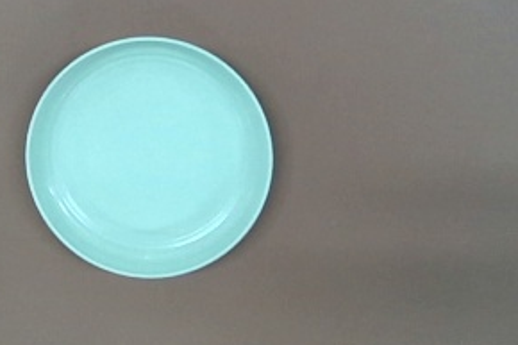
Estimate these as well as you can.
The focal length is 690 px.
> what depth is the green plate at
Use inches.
It's roughly 22.6 inches from the lens.
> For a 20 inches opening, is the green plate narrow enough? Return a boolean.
True
